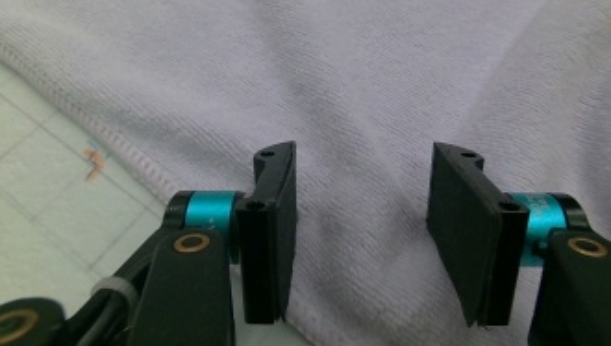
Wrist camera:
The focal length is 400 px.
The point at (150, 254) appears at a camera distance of 7.5 cm.
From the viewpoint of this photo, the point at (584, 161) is 10.2 cm away.
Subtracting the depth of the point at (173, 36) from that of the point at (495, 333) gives -5.9 cm.
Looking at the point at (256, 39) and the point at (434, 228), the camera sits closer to the point at (434, 228).
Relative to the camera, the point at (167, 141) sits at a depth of 12.4 cm.
